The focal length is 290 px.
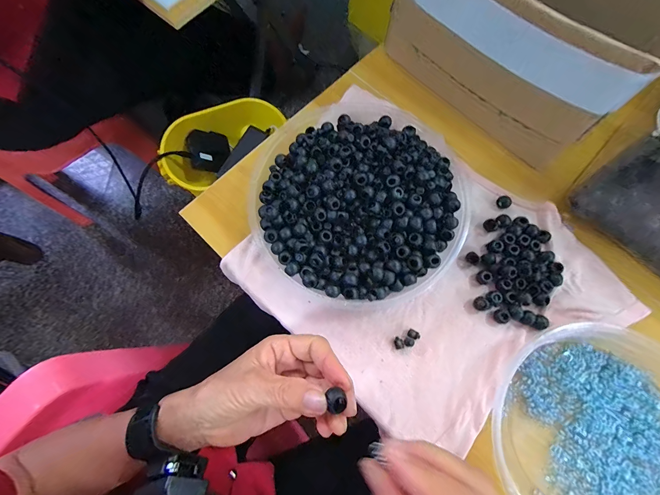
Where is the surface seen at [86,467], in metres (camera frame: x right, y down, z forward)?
(-0.213, 0.193, 0.258)

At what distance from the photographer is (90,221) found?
900mm

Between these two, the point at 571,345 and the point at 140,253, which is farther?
the point at 140,253

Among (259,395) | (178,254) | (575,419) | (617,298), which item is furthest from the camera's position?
(178,254)

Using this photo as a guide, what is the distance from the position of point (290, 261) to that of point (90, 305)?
831 mm

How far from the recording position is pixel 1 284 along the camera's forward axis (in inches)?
32.30

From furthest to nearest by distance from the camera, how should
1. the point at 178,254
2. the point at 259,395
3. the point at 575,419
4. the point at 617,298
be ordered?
the point at 178,254, the point at 617,298, the point at 575,419, the point at 259,395

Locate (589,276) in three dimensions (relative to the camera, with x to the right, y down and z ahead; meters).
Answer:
(0.287, 0.032, 0.327)

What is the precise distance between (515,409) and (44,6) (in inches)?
31.43

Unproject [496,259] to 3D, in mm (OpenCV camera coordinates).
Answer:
(185, 13, 327)

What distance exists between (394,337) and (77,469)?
31.0cm

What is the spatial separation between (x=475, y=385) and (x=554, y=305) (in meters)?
0.12

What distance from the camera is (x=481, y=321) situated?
31.6 centimetres

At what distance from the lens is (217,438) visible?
0.23 m

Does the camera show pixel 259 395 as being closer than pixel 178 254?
Yes

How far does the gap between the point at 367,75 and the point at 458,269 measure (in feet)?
1.01

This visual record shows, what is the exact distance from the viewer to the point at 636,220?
297mm

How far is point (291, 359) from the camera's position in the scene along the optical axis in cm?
23.6

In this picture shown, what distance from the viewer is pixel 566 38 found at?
0.837ft

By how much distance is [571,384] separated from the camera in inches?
11.51

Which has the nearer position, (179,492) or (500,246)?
(179,492)

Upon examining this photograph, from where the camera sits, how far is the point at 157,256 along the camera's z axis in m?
0.88

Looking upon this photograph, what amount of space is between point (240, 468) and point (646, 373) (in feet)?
1.48
